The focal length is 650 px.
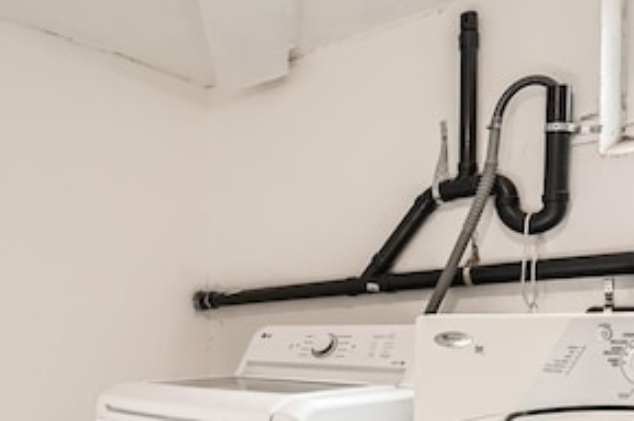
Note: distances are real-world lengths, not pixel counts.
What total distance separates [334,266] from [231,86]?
2.39 ft

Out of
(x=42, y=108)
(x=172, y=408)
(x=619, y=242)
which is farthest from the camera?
(x=42, y=108)

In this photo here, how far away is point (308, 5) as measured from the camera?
1.96 meters

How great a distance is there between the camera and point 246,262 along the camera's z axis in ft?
7.37

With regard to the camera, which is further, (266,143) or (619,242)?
(266,143)

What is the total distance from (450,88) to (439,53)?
0.11 meters

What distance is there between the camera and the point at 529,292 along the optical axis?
1.70 m

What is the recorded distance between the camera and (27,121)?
187 centimetres

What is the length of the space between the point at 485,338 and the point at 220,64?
56.3 inches

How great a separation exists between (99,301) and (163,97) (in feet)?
2.49

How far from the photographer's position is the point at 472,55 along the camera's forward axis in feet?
6.13

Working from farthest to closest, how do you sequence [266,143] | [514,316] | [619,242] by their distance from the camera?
[266,143] > [619,242] > [514,316]

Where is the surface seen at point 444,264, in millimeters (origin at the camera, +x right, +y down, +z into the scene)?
(336, 155, 1821)

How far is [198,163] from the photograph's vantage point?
2390 millimetres

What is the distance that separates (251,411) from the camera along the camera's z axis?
1.07 m

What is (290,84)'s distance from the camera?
2.27 m

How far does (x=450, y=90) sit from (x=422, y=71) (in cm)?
11

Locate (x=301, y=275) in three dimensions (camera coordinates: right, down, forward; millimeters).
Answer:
(-56, 215, 2111)

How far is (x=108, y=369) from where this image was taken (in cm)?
194

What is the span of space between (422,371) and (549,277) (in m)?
0.73

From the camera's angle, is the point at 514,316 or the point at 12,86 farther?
the point at 12,86

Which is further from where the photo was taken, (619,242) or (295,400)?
(619,242)

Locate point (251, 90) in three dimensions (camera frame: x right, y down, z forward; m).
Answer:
(-0.24, -0.41, 2.36)
